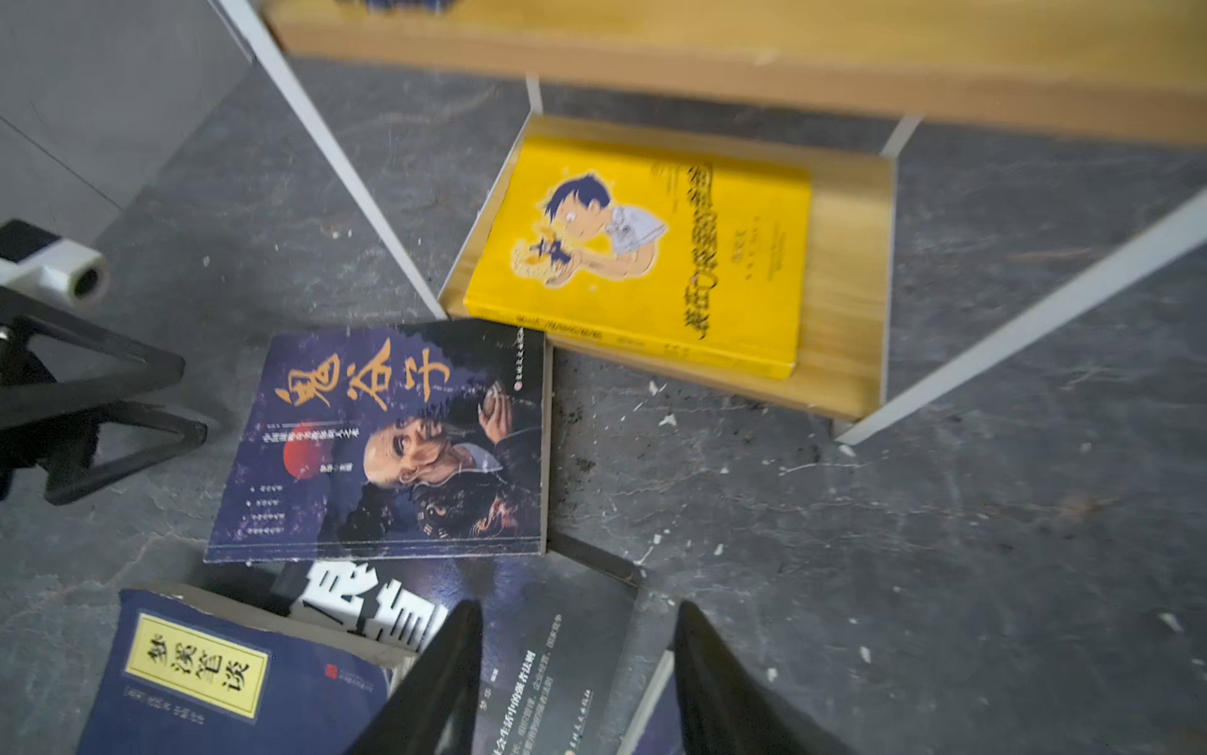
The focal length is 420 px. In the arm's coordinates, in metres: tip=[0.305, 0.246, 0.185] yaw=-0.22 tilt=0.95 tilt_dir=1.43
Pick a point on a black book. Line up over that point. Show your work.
Black book: at (561, 627)
Spot straight below the gripper: (614, 616)
Error right in the picture ~ -0.029 m
Error up in the picture ~ -0.006 m
Picture right, in the arm's axes = (cos(yaw), sin(yaw)) = (cos(-0.22), sin(-0.22)) = (0.976, -0.218)
Picture up, in the arm's axes = (-sin(yaw), cos(yaw)) = (0.218, 0.976)
Move = error right * picture right + error up * picture up = -0.029 * (0.976, -0.218) + (-0.006) * (0.218, 0.976) = (-0.030, 0.000) m
Target = tip + move = (0.305, 0.246) + (-0.030, 0.000) = (0.275, 0.246) m
Length of the move = sqrt((-0.030)**2 + 0.000**2) = 0.030 m
Already lined up (within 0.02 m)? 0.030 >= 0.02, so no
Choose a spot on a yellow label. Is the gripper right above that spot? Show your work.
Yellow label: at (197, 672)
Spot straight below the gripper: (614, 616)
Error right in the picture ~ -0.229 m
Error up in the picture ~ -0.029 m
Picture right, in the arm's axes = (cos(yaw), sin(yaw)) = (cos(-0.22), sin(-0.22)) = (0.976, -0.218)
Picture up, in the arm's axes = (-sin(yaw), cos(yaw)) = (0.218, 0.976)
Move = error right * picture right + error up * picture up = -0.229 * (0.976, -0.218) + (-0.029) * (0.218, 0.976) = (-0.230, 0.022) m
Target = tip + move = (0.305, 0.246) + (-0.230, 0.022) = (0.075, 0.268) m
Length of the move = sqrt((-0.230)**2 + 0.022**2) = 0.231 m
Lined up (within 0.02 m)? 0.231 >= 0.02, so no
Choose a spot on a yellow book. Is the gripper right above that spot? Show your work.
Yellow book: at (652, 255)
Spot straight below the gripper: (614, 616)
Error right in the picture ~ 0.032 m
Error up in the picture ~ 0.198 m
Picture right, in the arm's axes = (cos(yaw), sin(yaw)) = (cos(-0.22), sin(-0.22)) = (0.976, -0.218)
Picture up, in the arm's axes = (-sin(yaw), cos(yaw)) = (0.218, 0.976)
Move = error right * picture right + error up * picture up = 0.032 * (0.976, -0.218) + 0.198 * (0.218, 0.976) = (0.074, 0.186) m
Target = tip + move = (0.305, 0.246) + (0.074, 0.186) = (0.379, 0.432) m
Length of the move = sqrt(0.074**2 + 0.186**2) = 0.200 m
Lined up (within 0.02 m)? 0.200 >= 0.02, so no
